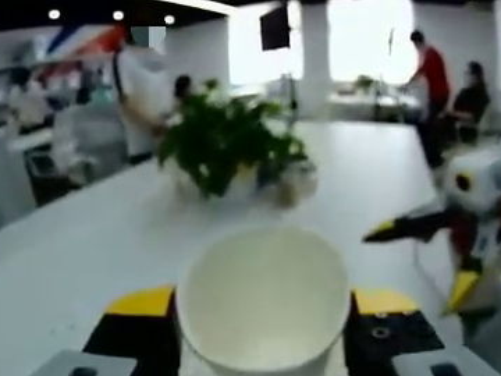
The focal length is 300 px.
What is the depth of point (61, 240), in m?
0.654
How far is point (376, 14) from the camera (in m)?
4.400
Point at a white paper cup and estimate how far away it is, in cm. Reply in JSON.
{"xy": [262, 304], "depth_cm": 11.4}
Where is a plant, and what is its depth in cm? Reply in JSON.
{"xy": [221, 137], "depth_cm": 70.0}
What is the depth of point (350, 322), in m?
0.083
